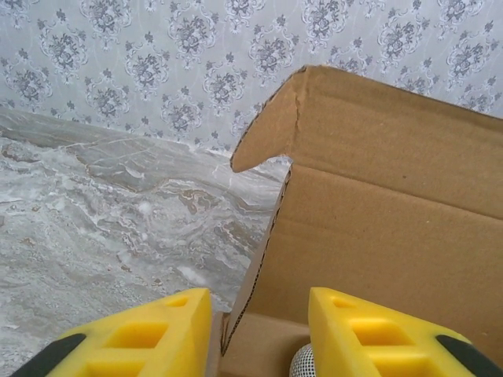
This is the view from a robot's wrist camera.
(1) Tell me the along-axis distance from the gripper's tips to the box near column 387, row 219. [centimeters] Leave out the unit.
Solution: 7.4
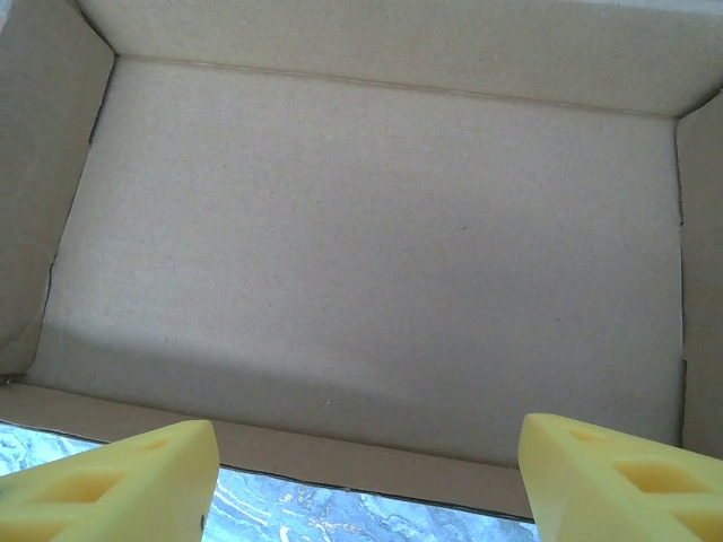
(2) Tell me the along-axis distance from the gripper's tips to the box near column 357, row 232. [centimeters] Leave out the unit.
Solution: 11.3
